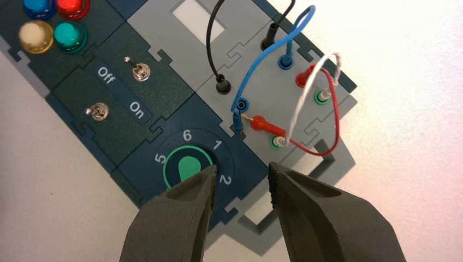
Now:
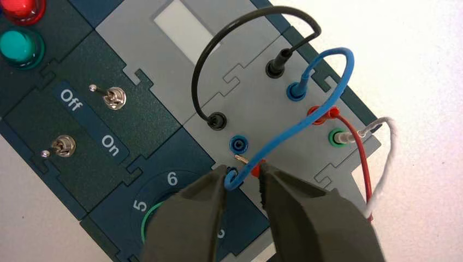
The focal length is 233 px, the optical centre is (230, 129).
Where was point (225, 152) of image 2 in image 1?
[230, 111]
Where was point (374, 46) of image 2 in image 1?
[352, 36]
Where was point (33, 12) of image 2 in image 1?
[79, 10]
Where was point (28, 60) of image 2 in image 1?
[74, 46]
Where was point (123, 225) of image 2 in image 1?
[146, 175]
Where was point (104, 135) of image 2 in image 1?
[132, 102]
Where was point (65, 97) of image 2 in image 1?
[101, 73]
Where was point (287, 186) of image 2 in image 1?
on the gripper
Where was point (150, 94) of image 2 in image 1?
[169, 68]
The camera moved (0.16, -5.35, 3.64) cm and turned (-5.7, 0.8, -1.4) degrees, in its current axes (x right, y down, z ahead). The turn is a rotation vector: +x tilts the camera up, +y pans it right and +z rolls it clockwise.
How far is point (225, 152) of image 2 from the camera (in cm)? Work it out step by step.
In image 1: (230, 111)
Lens distortion: small
With the camera's turn undone = (230, 111) rotated by (5.7, -0.8, 1.4) degrees = (227, 87)
Parallax in y = 87 - 152 = -65 px
Pixels from centre = 87 - 129 = -42 px
Depth = (focal length × move down - pixels from centre × move ahead) / parallax = (233 × (-5.35) - (-42) × 3.64) / (-65) = (-1246.55 - (-152.88)) / (-65) = -1093.67 / (-65) = 16.8 cm
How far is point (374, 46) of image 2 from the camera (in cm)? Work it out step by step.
In image 1: (352, 36)
Lens distortion: small
With the camera's turn undone = (352, 36) rotated by (5.7, -0.8, 1.4) degrees = (356, 12)
Parallax in y = 12 - 46 = -34 px
Pixels from centre = 12 - 129 = -117 px
Depth = (focal length × move down - pixels from centre × move ahead) / parallax = (233 × (-5.35) - (-117) × 3.64) / (-34) = (-1246.55 - (-425.88)) / (-34) = -820.67 / (-34) = 24.1 cm
